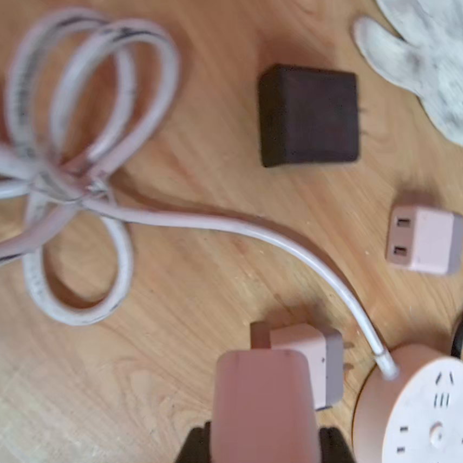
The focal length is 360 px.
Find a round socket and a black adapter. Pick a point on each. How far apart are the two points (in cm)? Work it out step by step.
Round socket: pixel (419, 426), depth: about 23.9 cm
Black adapter: pixel (308, 115), depth: about 18.7 cm
Gap across the image: about 19.1 cm
Depth gap = 23.9 - 18.7 = 5.2 cm
Straight-line distance = sqrt(gap across the image^2 + depth gap^2) = sqrt(19.1^2 + 5.2^2) = 19.8 cm
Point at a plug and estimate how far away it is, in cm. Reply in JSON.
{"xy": [261, 409], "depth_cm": 8.3}
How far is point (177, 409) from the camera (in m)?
0.194
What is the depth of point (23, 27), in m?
0.151
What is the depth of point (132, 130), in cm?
16.0
